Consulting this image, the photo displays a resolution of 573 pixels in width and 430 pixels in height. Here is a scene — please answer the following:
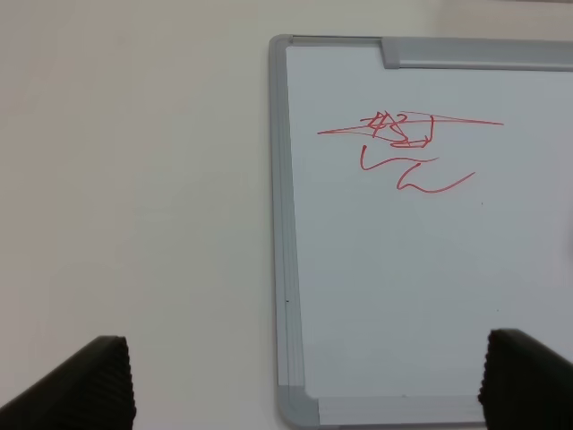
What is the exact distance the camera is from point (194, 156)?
473mm

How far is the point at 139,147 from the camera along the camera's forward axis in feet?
1.549

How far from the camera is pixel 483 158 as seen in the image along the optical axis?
496 millimetres

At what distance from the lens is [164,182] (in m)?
0.454

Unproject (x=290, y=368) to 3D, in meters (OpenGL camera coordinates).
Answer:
(-0.001, -0.101, -0.366)

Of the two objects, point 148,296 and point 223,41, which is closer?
point 148,296

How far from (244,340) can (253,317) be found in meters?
0.019

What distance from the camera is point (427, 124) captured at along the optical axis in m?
0.513

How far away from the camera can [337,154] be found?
484mm

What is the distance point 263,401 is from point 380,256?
14.4 centimetres

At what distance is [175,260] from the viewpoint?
411 mm

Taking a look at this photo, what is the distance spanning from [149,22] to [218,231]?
0.265m

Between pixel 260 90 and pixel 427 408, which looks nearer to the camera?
pixel 427 408

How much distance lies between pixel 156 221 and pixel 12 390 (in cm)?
15.2

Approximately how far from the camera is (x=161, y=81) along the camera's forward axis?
51.9 centimetres

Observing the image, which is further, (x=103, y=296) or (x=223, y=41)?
(x=223, y=41)

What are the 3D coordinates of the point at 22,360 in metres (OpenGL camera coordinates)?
(-0.175, -0.093, -0.356)

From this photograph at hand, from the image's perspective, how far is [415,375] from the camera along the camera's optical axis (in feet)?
1.211

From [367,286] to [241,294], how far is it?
0.095 metres

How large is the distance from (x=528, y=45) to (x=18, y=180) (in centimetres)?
50.4

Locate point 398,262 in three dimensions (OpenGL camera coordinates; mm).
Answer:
(84, -34, -424)
